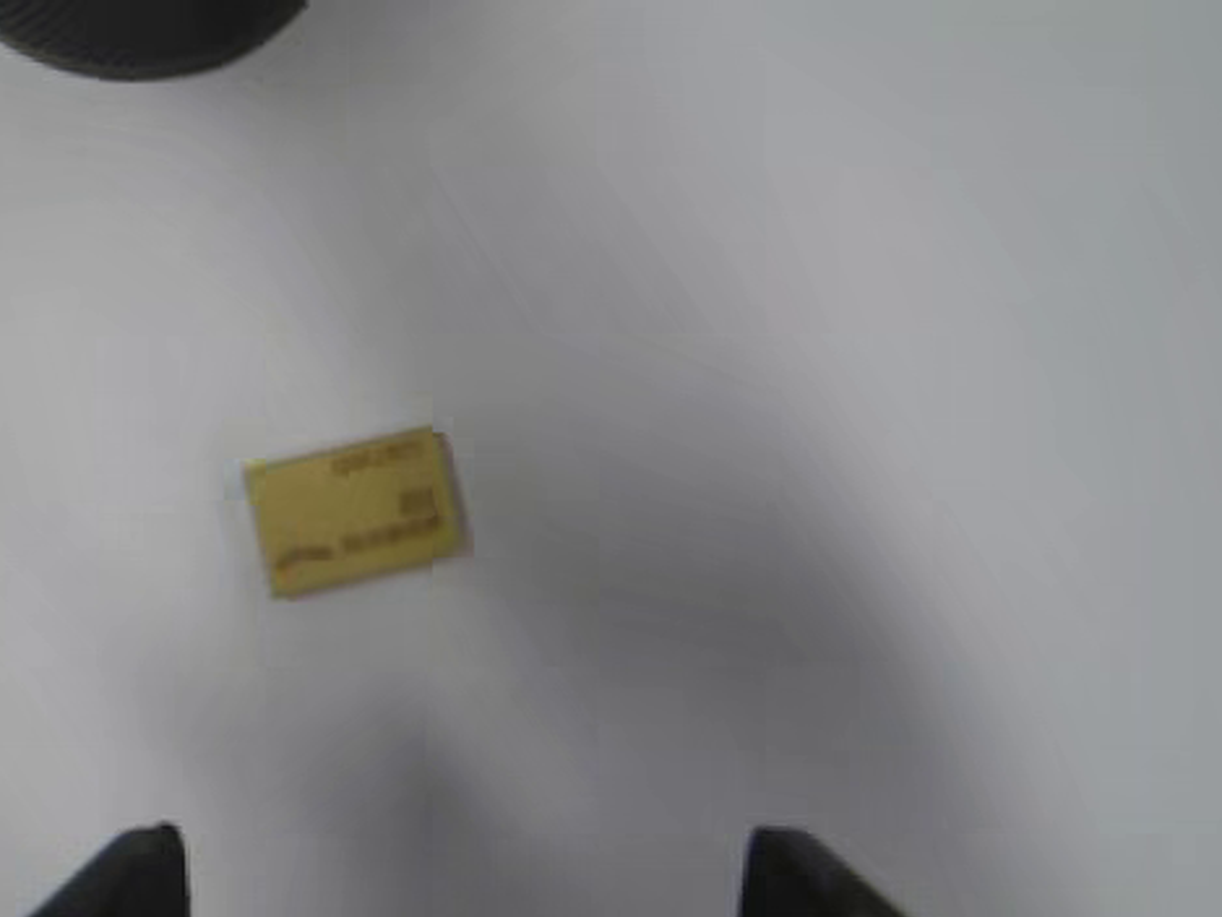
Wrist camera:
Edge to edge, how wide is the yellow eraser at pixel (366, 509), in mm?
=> 22 mm
